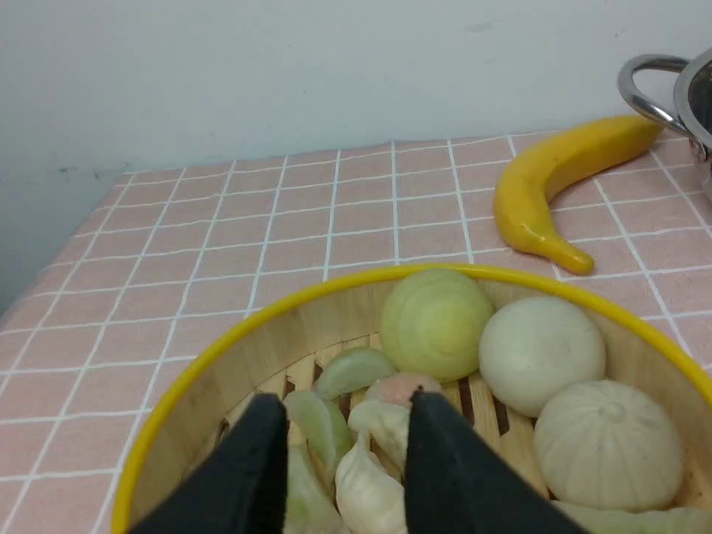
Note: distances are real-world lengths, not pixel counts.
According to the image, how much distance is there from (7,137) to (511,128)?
1.550 feet

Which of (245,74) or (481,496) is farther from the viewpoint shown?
(245,74)

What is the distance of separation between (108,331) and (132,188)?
8.52 inches

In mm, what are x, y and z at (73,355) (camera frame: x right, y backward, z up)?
(-178, -418, -56)

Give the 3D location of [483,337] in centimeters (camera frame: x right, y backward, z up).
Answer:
(6.0, -31.6, -3.3)

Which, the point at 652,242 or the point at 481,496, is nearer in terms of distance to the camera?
the point at 481,496

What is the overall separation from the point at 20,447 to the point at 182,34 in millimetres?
361

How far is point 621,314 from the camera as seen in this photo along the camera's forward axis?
0.305m

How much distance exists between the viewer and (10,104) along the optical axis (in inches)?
24.25

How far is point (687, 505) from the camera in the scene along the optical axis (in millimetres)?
260

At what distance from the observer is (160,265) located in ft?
1.617

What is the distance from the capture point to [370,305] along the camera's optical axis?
36.9 cm

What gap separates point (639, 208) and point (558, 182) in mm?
55

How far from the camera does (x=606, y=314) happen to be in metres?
0.308

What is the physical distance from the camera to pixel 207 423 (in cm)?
33.3

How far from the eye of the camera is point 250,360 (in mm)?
351

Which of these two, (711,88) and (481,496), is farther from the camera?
(711,88)
